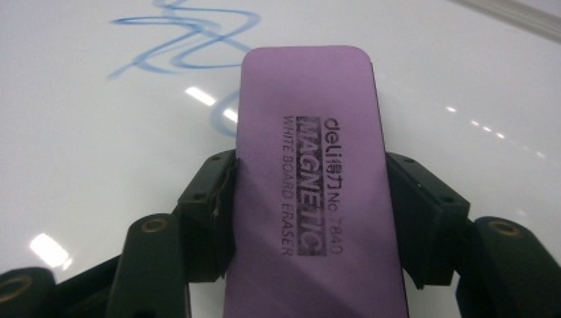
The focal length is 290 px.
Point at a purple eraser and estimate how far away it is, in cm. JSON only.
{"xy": [316, 266], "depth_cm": 7.9}
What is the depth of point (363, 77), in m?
0.101
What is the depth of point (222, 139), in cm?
13.0
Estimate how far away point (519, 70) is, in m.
0.147
